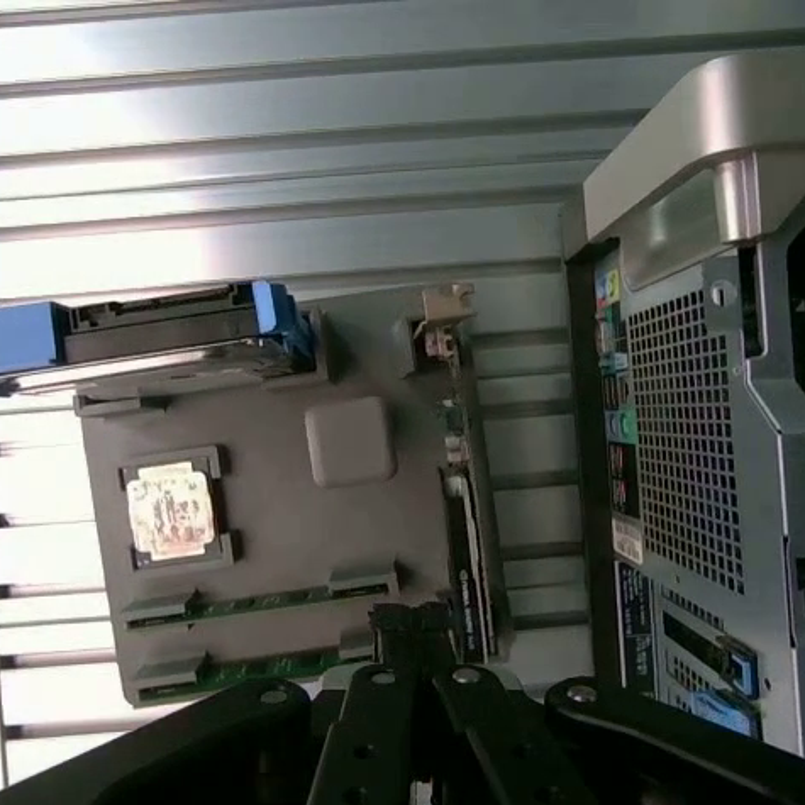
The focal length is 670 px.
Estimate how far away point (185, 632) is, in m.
0.362
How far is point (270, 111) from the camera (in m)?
0.371
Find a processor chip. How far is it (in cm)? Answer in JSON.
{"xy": [172, 517], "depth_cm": 35.0}
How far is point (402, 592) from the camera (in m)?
0.362
